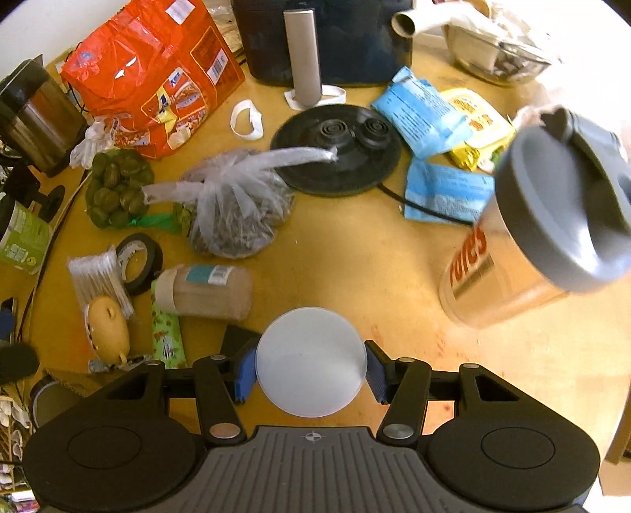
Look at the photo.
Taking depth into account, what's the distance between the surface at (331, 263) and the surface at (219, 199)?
127 mm
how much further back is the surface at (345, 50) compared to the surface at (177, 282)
62 mm
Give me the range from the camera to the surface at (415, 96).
286 mm
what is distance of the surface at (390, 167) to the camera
292 mm
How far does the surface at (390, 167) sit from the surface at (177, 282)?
240 mm
